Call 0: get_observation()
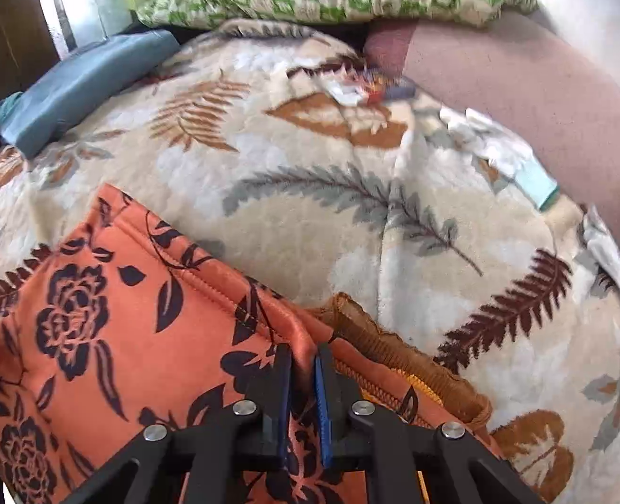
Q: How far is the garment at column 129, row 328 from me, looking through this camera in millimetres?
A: 134
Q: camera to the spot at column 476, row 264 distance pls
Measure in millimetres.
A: 222
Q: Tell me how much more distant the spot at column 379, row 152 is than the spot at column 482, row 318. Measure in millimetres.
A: 83
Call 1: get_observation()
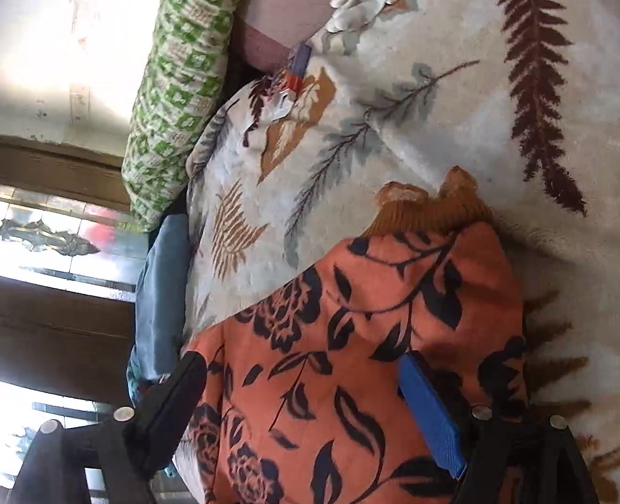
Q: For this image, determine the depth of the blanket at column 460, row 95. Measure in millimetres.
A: 147
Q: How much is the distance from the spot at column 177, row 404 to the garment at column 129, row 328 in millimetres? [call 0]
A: 51
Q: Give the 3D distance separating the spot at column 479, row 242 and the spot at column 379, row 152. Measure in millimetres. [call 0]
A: 131
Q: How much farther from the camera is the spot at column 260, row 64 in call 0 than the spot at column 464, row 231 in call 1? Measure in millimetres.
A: 275
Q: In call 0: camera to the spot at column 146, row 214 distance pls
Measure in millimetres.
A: 167
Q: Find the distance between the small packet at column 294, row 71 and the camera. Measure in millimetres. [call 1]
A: 332
